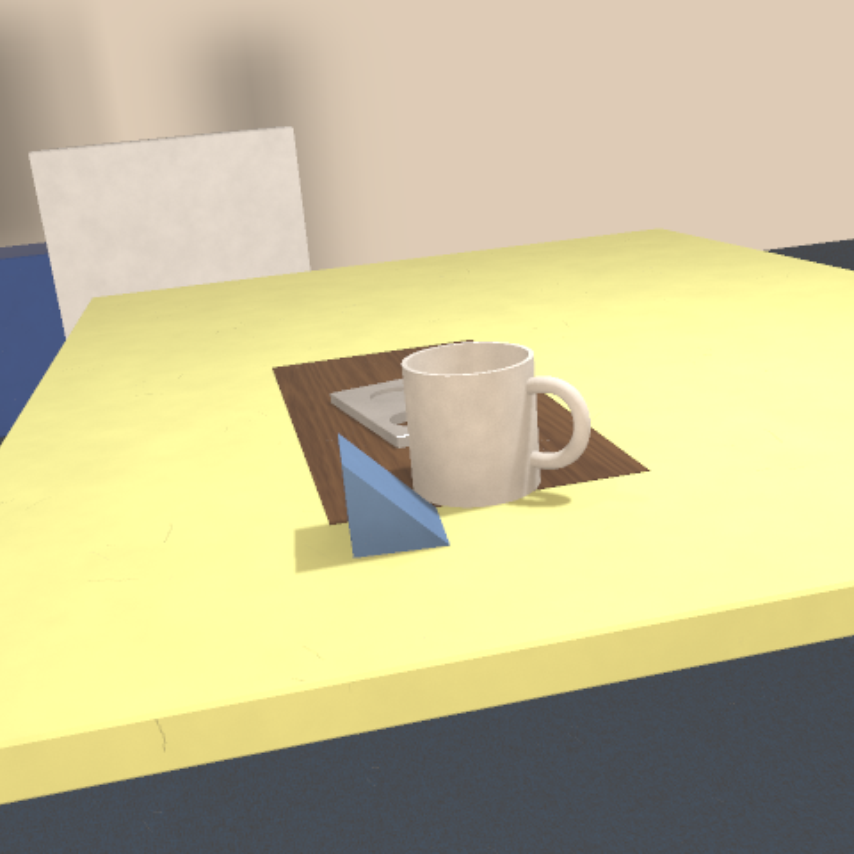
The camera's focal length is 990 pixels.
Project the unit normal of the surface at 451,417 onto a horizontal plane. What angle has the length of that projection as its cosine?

0°

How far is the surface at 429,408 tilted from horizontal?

90°

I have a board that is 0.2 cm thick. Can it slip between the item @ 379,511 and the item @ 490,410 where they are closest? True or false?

true

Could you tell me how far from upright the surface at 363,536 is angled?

0°

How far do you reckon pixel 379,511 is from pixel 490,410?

9.2 cm

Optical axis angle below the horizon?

18°

